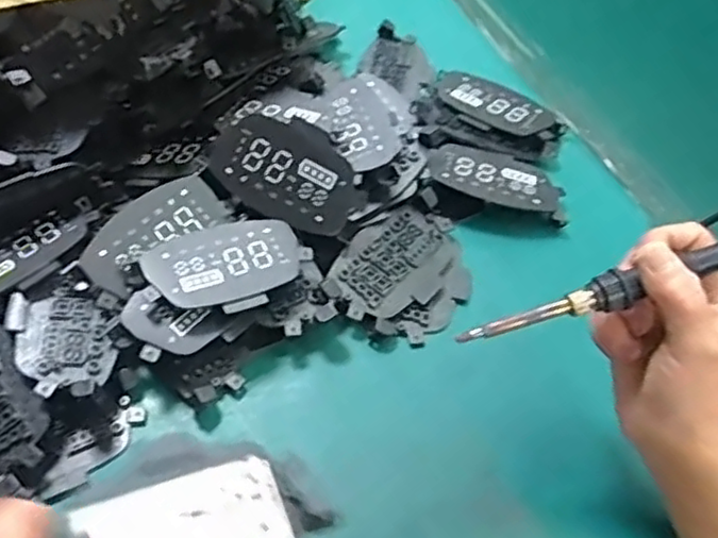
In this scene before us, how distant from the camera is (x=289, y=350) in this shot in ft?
1.543

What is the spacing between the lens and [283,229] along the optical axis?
1.562 ft

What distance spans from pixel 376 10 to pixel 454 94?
0.485 metres

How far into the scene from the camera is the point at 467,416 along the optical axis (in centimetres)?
44.0

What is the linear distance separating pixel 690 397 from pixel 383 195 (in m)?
0.255

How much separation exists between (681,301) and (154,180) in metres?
0.355

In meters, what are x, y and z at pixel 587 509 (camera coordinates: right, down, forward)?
(0.134, 0.142, 0.411)

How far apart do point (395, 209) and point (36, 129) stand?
27.6cm

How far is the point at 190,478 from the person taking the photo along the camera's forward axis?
298 mm

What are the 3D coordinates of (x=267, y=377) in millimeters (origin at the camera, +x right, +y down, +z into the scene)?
(-61, 73, 456)

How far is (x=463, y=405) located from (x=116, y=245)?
0.249 metres

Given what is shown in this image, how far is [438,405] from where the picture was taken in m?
0.445

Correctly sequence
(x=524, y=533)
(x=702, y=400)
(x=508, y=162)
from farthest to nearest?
1. (x=508, y=162)
2. (x=524, y=533)
3. (x=702, y=400)

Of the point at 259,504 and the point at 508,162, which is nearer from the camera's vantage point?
the point at 259,504

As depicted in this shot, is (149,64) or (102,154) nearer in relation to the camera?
(149,64)

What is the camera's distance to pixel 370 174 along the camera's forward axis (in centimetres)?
51.1

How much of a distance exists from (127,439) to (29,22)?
0.930 ft

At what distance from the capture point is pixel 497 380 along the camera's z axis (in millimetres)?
454

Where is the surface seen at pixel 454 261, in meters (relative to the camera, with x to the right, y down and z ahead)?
(0.070, -0.005, 0.517)

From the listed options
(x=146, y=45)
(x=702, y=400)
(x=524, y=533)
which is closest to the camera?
(x=702, y=400)

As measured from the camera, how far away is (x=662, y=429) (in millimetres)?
363

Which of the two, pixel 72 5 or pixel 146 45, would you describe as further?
pixel 146 45

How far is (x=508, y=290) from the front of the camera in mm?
519
